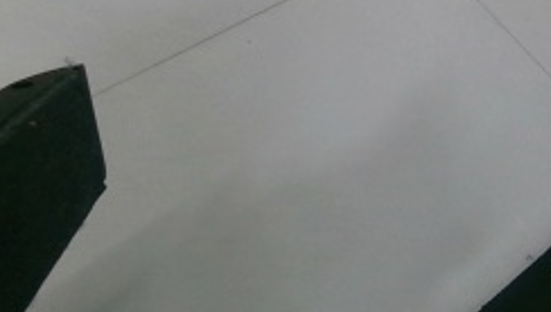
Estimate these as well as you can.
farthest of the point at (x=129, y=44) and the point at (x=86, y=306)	The point at (x=129, y=44).
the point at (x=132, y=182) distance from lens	5.3 inches.
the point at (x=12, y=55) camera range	5.7 inches.
